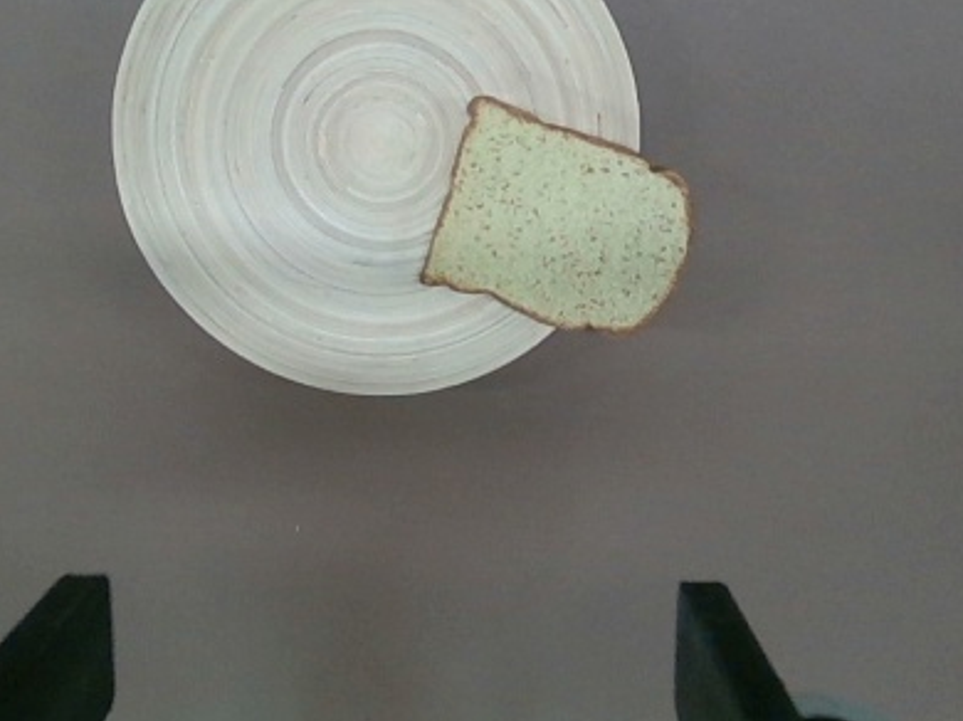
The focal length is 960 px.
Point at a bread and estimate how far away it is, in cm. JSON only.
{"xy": [564, 225], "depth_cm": 55.1}
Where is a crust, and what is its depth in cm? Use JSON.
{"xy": [564, 129], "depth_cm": 54.8}
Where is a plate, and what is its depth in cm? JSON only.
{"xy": [312, 53], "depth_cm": 56.4}
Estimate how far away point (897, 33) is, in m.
0.58
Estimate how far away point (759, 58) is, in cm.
58.4
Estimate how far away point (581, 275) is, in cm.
55.1
